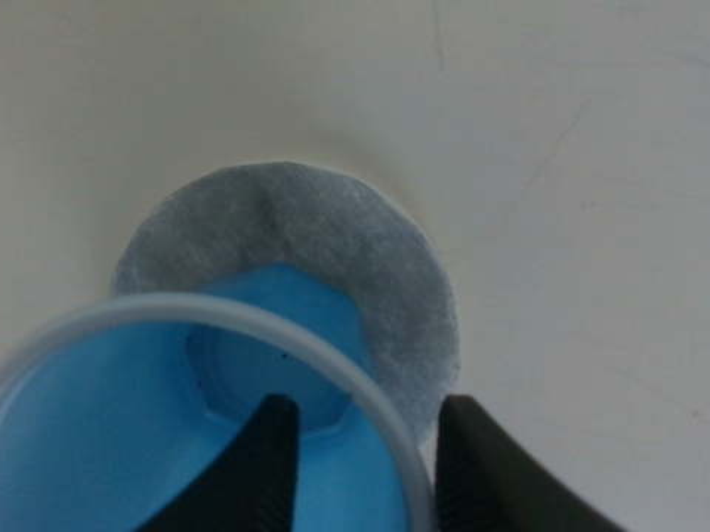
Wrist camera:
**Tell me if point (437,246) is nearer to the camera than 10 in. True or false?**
true

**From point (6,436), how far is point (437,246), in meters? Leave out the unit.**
0.119

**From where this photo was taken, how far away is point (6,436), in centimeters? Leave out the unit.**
16.6

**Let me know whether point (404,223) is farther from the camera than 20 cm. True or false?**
false

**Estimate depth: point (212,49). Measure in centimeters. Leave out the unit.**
17.0

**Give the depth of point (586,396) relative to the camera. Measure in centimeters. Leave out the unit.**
18.0

